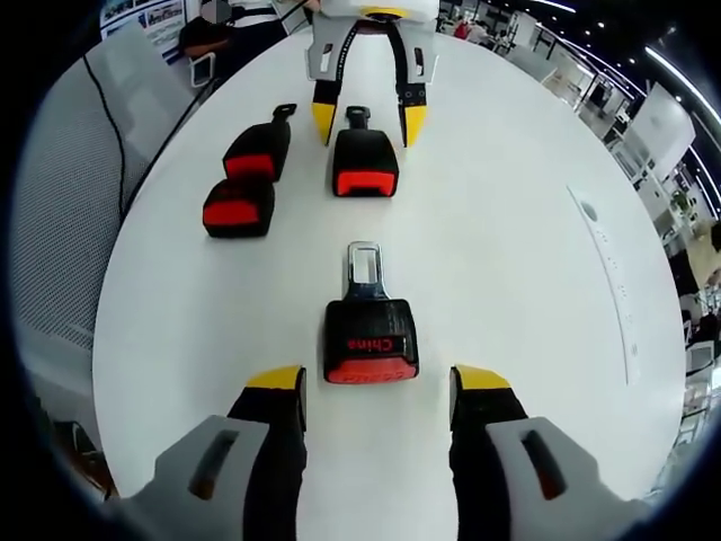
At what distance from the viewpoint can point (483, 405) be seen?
0.07m

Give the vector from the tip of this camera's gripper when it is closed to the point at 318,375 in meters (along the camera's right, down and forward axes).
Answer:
(-0.034, 0.000, 0.002)

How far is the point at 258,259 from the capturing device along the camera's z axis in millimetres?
155

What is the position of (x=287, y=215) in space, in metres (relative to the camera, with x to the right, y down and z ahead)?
(-0.064, -0.042, 0.174)

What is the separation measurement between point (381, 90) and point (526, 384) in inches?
16.56

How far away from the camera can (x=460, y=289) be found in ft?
0.54

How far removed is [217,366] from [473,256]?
20.0 cm

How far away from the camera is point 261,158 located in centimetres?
16.1

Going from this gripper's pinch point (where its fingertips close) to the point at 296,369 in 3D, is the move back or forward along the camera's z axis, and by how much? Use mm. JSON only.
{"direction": "back", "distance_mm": 28}

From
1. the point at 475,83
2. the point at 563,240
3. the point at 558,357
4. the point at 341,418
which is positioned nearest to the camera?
the point at 341,418

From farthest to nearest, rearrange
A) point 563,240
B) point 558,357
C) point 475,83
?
1. point 475,83
2. point 563,240
3. point 558,357

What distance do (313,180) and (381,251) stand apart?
0.293 feet

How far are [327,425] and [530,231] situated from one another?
24.2 centimetres

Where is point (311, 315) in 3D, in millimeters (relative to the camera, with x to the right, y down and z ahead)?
(-36, 28, 143)

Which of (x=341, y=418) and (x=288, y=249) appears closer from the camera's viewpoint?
(x=341, y=418)

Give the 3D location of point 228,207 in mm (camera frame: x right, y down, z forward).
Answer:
(-97, -43, 140)

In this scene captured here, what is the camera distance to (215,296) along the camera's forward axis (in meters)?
0.14

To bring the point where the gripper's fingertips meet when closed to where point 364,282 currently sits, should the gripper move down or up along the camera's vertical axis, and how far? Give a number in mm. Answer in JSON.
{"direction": "up", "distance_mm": 54}

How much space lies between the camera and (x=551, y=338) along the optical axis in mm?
153

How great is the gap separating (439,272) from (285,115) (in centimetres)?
25.7

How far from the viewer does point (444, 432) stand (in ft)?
0.39

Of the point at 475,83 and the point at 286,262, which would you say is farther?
the point at 475,83

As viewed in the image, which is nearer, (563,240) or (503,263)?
(503,263)

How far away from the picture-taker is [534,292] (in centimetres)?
17.0

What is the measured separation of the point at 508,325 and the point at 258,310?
17.6cm

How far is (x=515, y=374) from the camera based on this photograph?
138 millimetres

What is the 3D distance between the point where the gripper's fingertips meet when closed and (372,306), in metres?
0.04
